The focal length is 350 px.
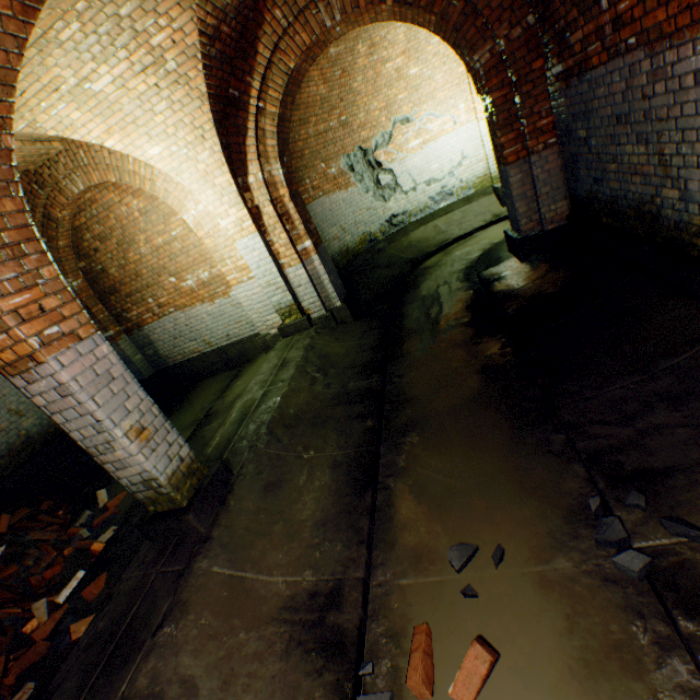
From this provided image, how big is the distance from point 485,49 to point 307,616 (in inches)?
251

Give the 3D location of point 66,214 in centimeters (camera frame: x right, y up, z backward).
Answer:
(-527, 251, -650)

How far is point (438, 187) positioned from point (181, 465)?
9.54 metres

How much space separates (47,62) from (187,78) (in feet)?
4.49

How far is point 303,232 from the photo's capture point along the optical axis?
598cm

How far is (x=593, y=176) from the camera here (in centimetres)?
422

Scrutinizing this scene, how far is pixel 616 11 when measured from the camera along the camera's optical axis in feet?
9.45

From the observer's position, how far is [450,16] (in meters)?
4.39

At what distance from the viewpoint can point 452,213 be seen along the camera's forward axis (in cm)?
986

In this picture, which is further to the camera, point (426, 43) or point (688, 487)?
point (426, 43)

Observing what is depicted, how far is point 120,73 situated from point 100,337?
11.2 ft

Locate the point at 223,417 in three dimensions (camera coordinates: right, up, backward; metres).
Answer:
(-1.98, -1.05, -5.48)

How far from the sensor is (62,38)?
3.51 meters

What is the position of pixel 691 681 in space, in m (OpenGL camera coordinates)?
(1.52, -1.48, -1.56)

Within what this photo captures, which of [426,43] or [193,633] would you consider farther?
[426,43]

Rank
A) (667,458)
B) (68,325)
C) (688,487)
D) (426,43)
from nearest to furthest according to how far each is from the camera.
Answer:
1. (688,487)
2. (667,458)
3. (68,325)
4. (426,43)

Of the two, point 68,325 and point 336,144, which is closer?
point 68,325

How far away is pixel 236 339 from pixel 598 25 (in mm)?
6995

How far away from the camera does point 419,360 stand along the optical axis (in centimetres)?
485

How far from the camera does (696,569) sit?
1.76 meters

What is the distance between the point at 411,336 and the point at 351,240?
14.9ft

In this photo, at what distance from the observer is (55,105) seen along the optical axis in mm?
4180

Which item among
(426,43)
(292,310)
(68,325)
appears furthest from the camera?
(426,43)
